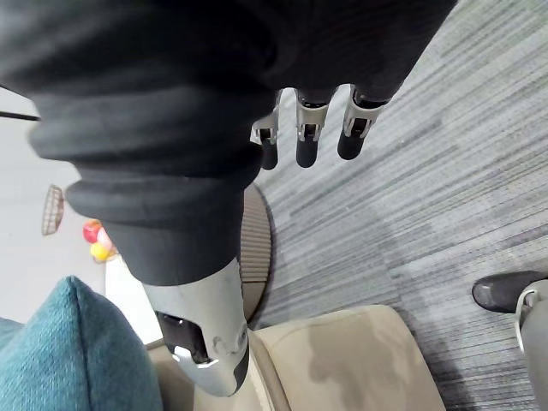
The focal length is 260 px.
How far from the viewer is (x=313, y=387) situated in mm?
305

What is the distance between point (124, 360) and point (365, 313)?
17.25 inches

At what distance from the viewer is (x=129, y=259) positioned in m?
0.061

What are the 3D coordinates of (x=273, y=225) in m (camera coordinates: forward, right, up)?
(0.795, 0.019, -0.031)

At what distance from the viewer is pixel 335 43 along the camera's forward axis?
61 mm

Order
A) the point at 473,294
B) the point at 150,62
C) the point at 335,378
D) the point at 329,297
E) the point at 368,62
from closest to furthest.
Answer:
the point at 150,62 < the point at 368,62 < the point at 335,378 < the point at 473,294 < the point at 329,297

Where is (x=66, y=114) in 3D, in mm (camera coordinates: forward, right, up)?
(45, -35, 18)

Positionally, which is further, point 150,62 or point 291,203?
point 291,203

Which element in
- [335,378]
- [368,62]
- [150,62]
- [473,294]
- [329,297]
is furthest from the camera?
[329,297]

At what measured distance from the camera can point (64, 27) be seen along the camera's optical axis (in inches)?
1.42

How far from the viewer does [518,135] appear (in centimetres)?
46.9

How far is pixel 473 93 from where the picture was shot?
1.733ft

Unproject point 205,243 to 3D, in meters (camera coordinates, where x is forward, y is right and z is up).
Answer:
(0.060, -0.015, -0.007)

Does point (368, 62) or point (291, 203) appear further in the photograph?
point (291, 203)

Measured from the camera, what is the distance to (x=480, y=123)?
0.510 metres

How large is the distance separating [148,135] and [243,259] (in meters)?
0.739

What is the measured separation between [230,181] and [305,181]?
714 mm

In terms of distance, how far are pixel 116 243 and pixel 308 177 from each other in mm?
717

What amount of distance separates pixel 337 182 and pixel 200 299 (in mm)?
665

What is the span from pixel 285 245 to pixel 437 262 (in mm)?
373

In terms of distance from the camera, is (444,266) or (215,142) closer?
(215,142)

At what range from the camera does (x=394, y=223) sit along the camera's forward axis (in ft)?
1.897

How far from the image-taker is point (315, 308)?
2.161 feet
